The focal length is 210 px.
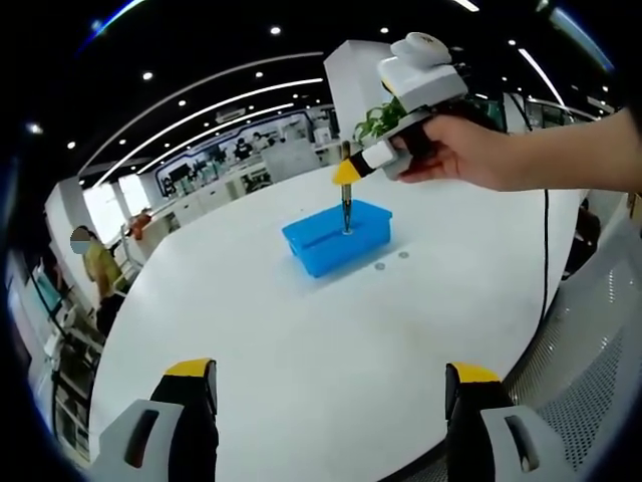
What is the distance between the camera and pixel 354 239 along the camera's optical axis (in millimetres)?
328

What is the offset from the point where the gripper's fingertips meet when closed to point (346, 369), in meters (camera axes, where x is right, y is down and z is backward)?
(0.009, 0.053, -0.082)

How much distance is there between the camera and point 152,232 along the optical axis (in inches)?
90.05

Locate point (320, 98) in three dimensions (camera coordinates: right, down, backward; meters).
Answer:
(-0.347, -4.012, -4.196)

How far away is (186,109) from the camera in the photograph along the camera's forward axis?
2.730 m

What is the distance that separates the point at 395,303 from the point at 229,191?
2751mm

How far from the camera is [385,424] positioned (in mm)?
141

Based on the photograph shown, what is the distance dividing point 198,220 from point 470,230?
1090mm

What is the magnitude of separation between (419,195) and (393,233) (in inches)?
8.57

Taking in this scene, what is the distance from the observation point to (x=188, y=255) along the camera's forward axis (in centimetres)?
55.1

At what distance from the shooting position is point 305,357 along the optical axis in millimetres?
218

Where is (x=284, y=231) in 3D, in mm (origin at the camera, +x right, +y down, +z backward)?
(-92, -52, -380)

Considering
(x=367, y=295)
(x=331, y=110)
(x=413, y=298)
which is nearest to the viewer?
(x=413, y=298)

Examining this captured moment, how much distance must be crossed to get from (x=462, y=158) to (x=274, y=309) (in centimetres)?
29.6

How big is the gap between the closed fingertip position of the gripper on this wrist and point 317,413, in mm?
99

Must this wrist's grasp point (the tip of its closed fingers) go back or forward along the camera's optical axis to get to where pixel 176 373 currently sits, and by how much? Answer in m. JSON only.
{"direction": "back", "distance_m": 0.047}

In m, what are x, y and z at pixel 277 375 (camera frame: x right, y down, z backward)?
(-0.063, 0.127, -0.204)

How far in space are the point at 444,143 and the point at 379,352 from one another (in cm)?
21.4

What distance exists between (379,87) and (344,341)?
10.971 ft

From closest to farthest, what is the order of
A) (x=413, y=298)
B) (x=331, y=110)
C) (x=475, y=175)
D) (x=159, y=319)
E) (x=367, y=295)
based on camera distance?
(x=475, y=175) → (x=413, y=298) → (x=367, y=295) → (x=159, y=319) → (x=331, y=110)

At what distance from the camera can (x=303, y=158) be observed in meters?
1.629

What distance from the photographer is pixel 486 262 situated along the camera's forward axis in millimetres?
267

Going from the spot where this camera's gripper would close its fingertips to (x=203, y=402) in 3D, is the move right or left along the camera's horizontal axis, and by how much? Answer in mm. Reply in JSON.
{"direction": "left", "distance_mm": 56}

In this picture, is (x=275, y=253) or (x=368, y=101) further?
(x=368, y=101)

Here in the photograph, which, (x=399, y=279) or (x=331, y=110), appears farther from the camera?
(x=331, y=110)

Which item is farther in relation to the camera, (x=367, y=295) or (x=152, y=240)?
(x=152, y=240)

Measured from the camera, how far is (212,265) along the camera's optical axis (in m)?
0.451
